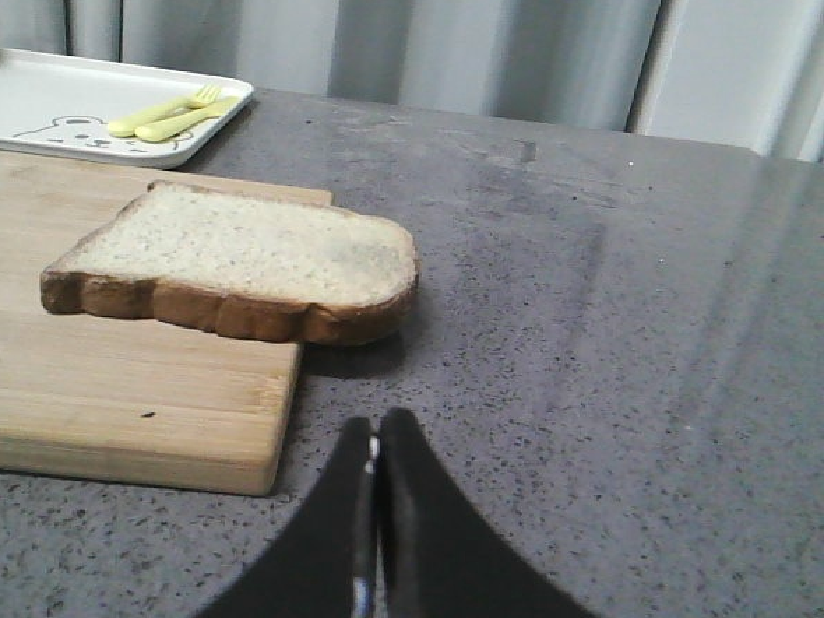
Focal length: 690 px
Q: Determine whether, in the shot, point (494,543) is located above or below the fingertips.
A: Below
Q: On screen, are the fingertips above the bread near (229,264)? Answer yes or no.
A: No
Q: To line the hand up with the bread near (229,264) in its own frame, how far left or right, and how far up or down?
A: Left by 2.4 in; down by 0.9 in
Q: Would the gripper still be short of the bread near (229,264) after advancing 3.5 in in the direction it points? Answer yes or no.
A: Yes
